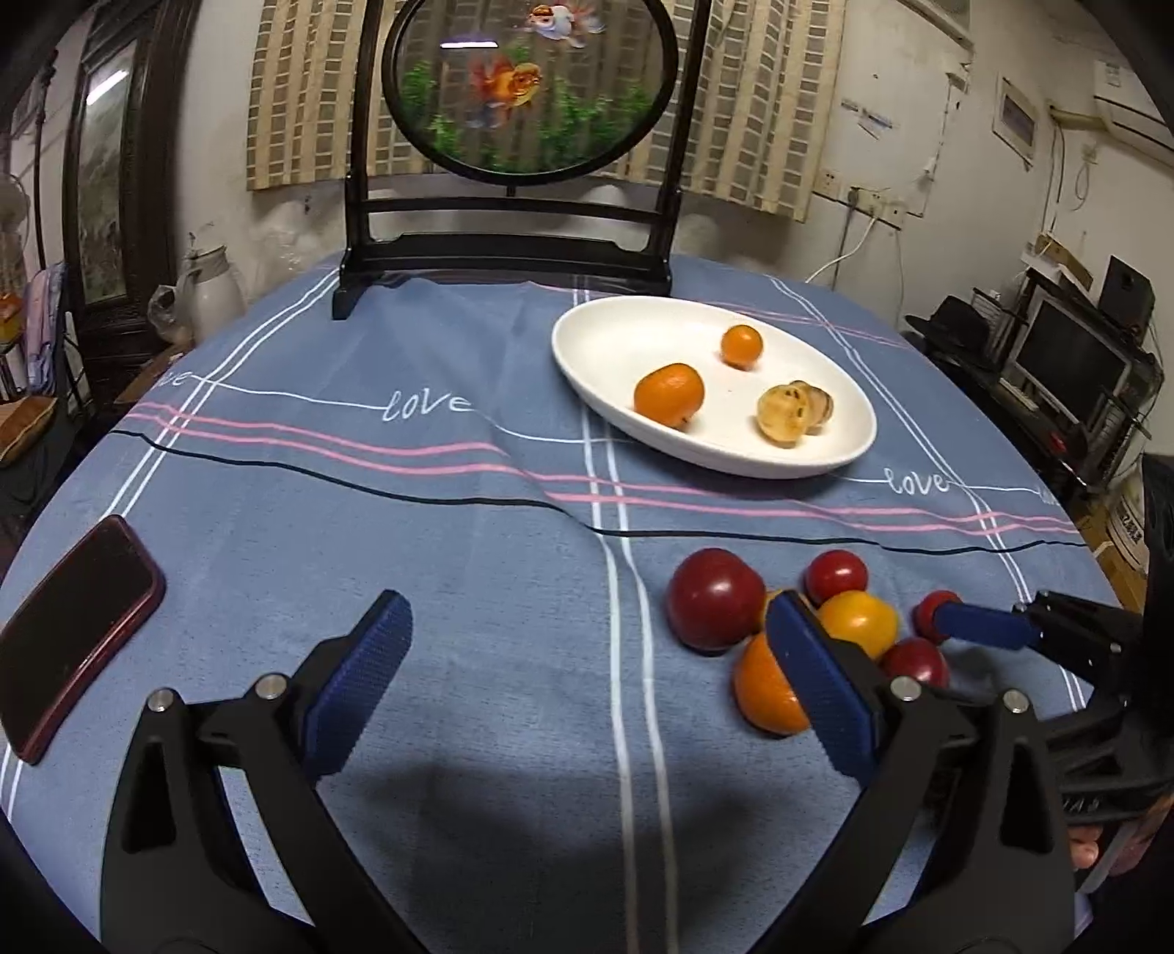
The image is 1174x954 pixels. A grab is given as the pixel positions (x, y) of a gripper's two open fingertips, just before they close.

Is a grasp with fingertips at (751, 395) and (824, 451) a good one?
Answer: Yes

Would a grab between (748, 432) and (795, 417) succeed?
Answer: No

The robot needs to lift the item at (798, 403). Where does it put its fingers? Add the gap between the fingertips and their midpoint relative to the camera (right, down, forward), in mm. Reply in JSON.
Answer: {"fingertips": [[756, 392], [829, 456]], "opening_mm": 76, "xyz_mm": [145, -31, 295]}

